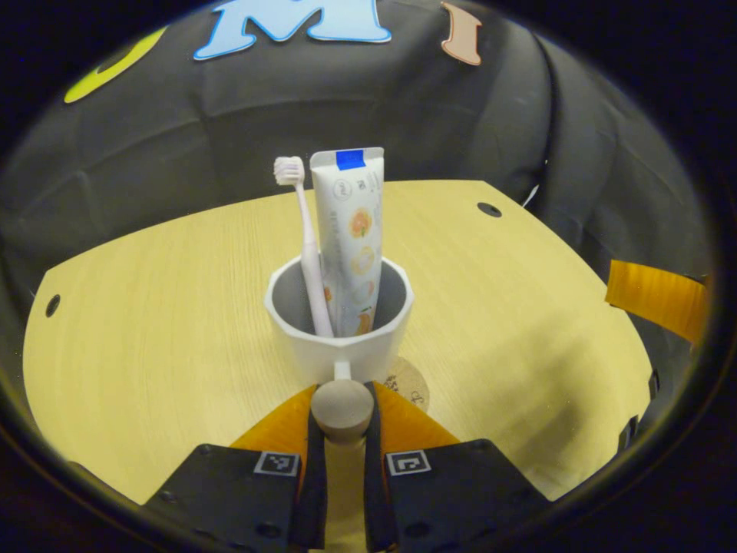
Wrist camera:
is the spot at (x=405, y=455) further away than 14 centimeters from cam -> No.
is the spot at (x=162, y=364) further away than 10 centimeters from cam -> Yes.
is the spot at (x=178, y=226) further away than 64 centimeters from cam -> No.
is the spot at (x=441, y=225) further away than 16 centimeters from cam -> Yes.
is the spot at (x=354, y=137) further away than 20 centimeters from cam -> Yes.
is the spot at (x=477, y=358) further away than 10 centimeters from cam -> Yes.
